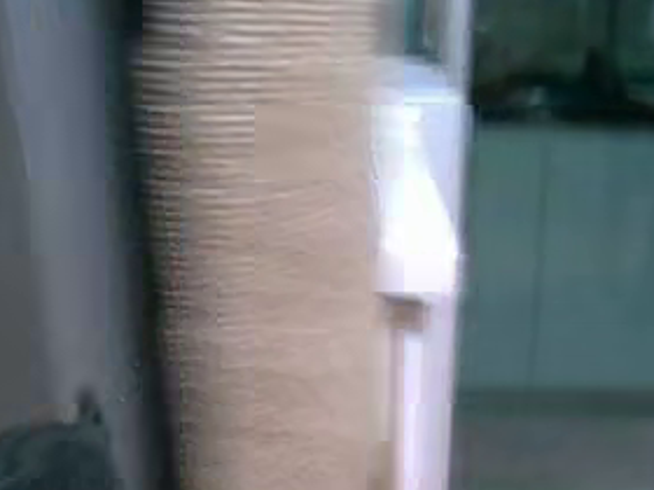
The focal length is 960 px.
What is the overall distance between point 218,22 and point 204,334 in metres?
0.042

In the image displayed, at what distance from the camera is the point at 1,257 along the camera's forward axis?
0.131 m

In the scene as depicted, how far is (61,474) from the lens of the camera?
0.083m

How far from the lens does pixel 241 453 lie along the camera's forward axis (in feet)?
0.473

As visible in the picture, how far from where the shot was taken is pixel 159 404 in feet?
0.448

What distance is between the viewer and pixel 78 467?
0.286 feet

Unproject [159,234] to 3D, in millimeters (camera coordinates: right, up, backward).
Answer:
(-23, 1, -133)

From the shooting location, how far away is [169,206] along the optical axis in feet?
0.433

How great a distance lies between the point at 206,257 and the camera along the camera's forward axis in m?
0.132

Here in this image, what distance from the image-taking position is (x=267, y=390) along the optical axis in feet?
0.463

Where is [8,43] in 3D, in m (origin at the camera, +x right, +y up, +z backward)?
(-0.041, 0.025, -0.125)

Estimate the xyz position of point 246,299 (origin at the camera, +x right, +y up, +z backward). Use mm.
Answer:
(-11, -8, -134)

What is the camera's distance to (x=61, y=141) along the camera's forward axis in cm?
13.0
